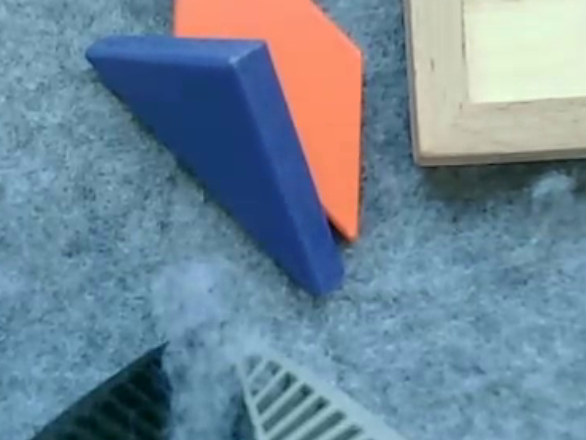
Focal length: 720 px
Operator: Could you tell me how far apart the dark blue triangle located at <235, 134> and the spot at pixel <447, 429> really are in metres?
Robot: 0.067 m
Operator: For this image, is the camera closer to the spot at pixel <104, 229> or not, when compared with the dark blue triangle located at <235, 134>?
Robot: no
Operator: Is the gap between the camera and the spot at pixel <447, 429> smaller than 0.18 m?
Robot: yes
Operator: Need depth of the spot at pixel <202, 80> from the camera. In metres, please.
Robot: 0.114 m
